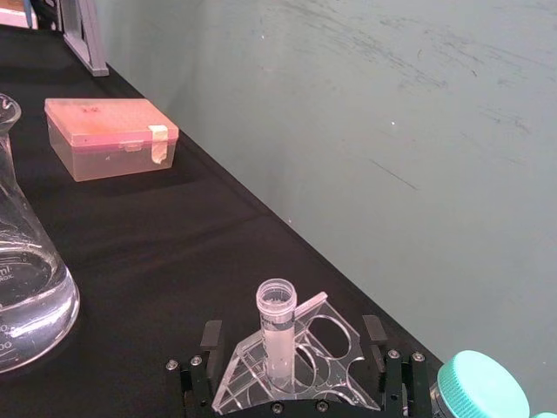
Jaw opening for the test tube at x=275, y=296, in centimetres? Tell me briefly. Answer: The width across the test tube at x=275, y=296 works out to 1.5 cm.
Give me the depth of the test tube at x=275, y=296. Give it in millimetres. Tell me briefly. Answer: The test tube at x=275, y=296 sits 165 mm from the camera.
